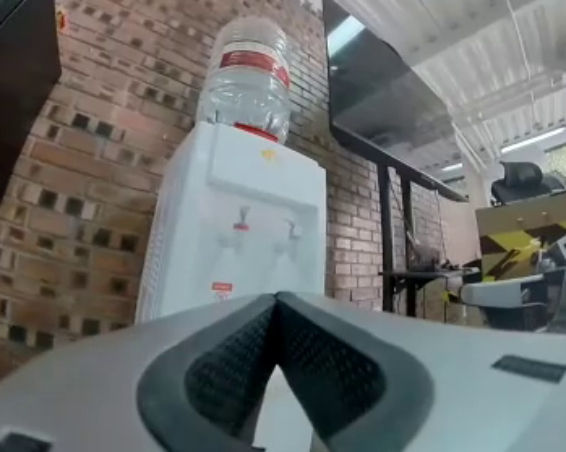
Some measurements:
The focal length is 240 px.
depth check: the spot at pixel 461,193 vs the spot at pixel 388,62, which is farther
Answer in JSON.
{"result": "spot at pixel 461,193"}
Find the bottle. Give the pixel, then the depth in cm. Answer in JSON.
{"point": [247, 86], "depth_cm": 51}
